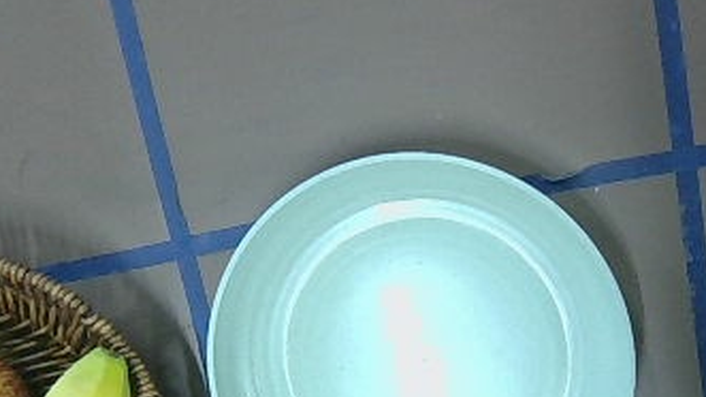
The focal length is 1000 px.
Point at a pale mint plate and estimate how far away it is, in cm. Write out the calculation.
Location: (421, 357)
Edges: (207, 362), (634, 362)
Apparent size = 634 − 207 = 427 px
Real size ≈ 19.6 cm
Distance from the camera = focal length × real size ÷ apparent size = 1000 × 19.6 ÷ 427 = 45.9 cm
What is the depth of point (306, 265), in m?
0.46
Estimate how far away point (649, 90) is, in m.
0.44
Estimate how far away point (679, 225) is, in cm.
44.9
